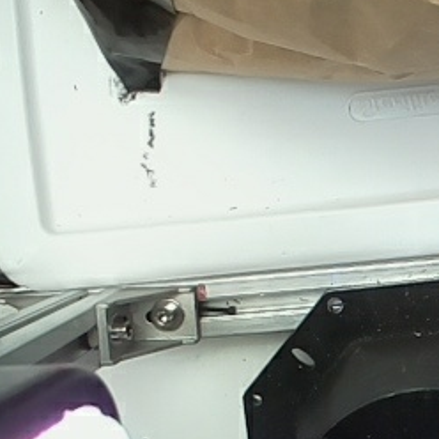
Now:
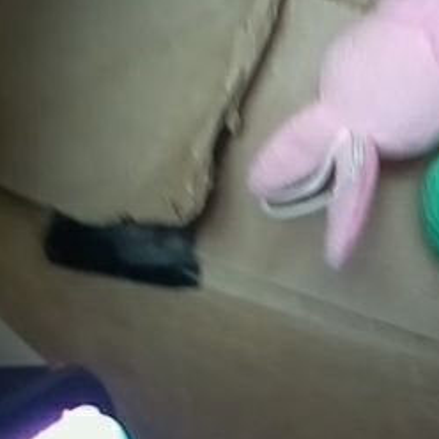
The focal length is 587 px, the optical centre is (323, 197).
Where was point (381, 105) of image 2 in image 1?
out of view
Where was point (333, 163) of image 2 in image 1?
out of view
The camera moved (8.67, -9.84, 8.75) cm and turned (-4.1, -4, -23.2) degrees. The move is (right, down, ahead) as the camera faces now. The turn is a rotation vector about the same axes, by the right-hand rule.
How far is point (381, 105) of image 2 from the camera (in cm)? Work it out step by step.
Same point in image 1: out of view, so can't triangulate
Depth ≈ 13.9 cm
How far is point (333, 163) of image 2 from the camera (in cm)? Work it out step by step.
Same point in image 1: out of view, so can't triangulate
Depth ≈ 14.6 cm
